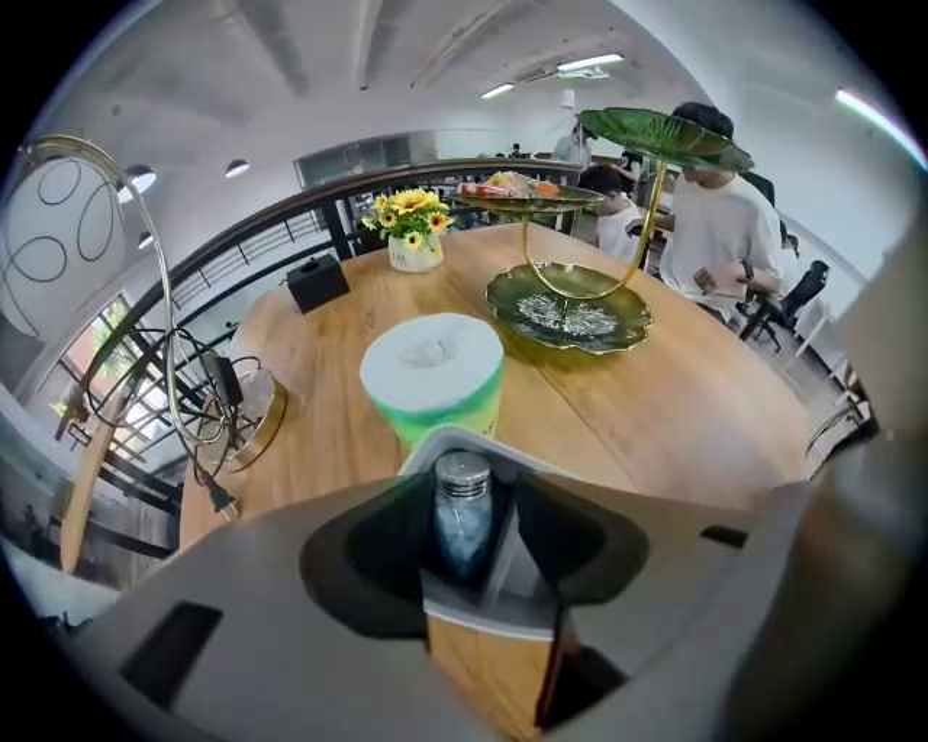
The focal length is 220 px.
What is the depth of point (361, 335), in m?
0.328
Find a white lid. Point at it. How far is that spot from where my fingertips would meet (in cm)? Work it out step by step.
Where the fingertips would meet: at (483, 471), depth ~ 11.0 cm
White lid: at (431, 381), depth ~ 12.7 cm
Ahead = object depth - fingertip depth = 12.7 - 11.0 = 1.7 cm
Right of the fingertips ~ -2.9 cm
Down from the fingertips ~ -4.7 cm
Distance = sqrt(ahead**2 + right**2 + down**2) = sqrt(1.7**2 + (-2.9)**2 + (-4.7)**2) = 5.8 cm
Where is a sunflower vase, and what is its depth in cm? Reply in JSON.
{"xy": [409, 234], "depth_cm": 36.8}
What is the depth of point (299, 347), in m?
0.325
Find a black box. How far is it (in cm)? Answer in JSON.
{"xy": [316, 283], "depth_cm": 37.8}
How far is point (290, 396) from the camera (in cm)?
25.7
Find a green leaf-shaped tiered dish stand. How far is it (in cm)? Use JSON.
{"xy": [567, 307], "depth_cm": 31.9}
